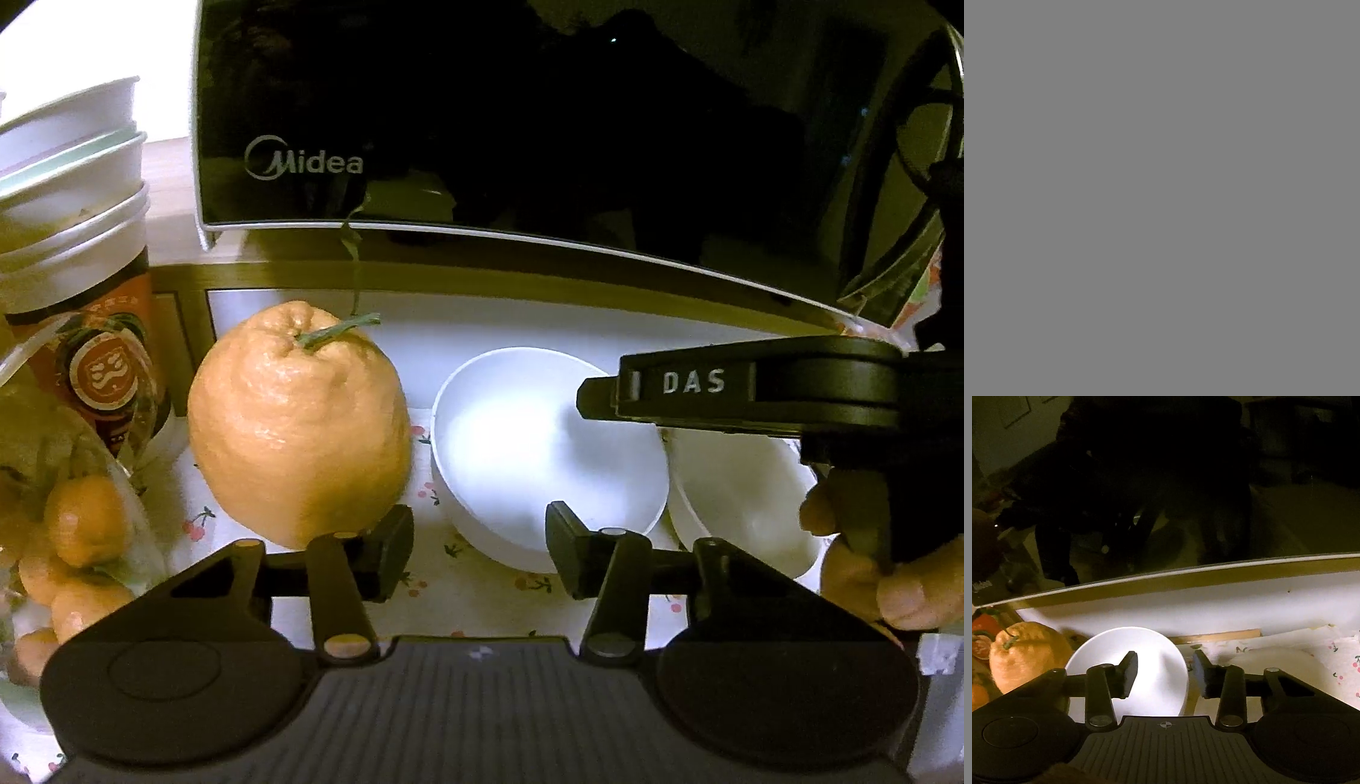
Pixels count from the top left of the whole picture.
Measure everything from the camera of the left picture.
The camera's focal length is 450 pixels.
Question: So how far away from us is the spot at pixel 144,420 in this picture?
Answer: 15.9 centimeters

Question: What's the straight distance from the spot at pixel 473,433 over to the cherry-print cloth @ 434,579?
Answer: 6.5 centimeters

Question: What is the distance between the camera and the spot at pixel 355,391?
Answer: 14.4 centimeters

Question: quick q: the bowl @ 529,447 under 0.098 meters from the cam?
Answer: No

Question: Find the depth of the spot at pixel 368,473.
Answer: 15.4 centimeters

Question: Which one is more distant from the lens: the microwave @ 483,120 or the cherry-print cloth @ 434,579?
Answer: The cherry-print cloth

